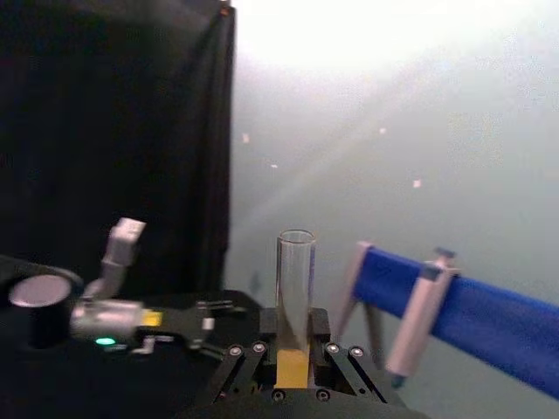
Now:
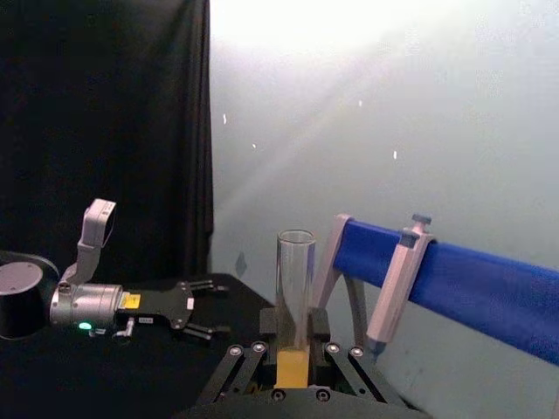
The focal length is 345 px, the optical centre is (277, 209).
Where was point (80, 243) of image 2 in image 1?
[105, 260]
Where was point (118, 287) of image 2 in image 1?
[140, 304]
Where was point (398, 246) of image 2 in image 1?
[420, 278]
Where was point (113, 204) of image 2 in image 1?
[139, 224]
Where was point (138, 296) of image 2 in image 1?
[158, 314]
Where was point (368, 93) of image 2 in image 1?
[391, 121]
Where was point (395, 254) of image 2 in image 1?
[416, 286]
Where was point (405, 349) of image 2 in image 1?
[423, 382]
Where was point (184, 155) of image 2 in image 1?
[204, 172]
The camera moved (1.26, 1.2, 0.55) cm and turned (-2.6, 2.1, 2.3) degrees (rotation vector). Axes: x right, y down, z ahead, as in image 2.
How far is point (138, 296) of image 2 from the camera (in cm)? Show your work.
Match in image 1: (158, 314)
Lens distortion: small
With the camera's turn undone = (158, 314) rotated by (2.6, -2.1, -2.3) degrees = (149, 303)
Disparity in x = 149 - 138 = 11 px
Pixels from centre = 149 - 277 = -128 px
Depth = (focal length · move right - pixels from centre · move ahead) / disparity = (345 · 1.26 - (-128) · 0.55) / 11 = (434.7 - (-70.4)) / 11 = 505.1 / 11 = 45.9 cm
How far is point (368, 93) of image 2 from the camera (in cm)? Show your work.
Match in image 1: (391, 121)
Lens distortion: small
With the camera's turn undone = (391, 121) rotated by (2.6, -2.1, -2.3) degrees = (375, 101)
Disparity in y = 101 - 93 = 8 px, too small to triangulate
Estimated depth ≈ 56.2 cm
